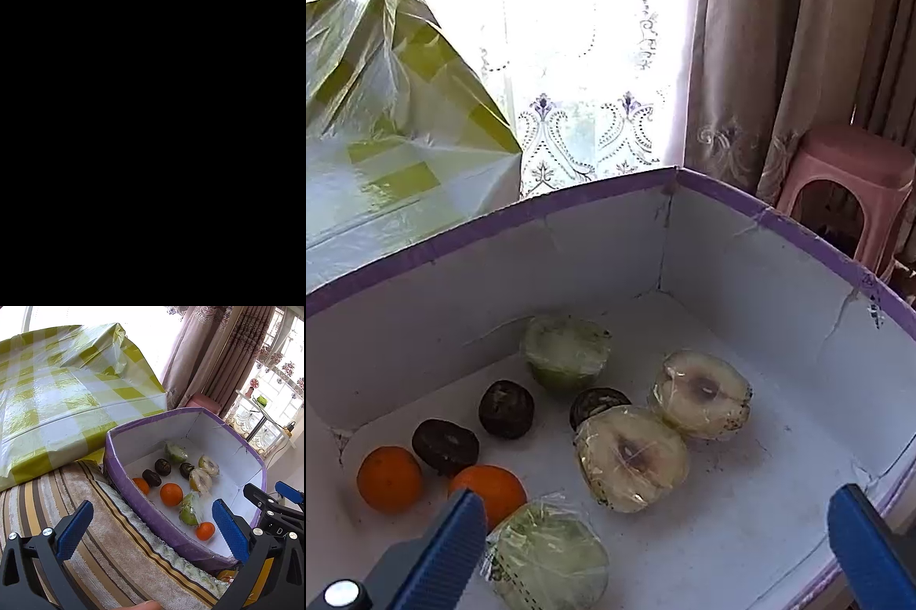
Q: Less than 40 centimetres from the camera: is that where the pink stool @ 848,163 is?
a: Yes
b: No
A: b: No
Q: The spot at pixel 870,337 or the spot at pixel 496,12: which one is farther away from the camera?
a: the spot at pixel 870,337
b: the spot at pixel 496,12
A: b: the spot at pixel 496,12
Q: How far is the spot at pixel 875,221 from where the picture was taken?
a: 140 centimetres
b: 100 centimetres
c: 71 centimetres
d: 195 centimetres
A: b: 100 centimetres
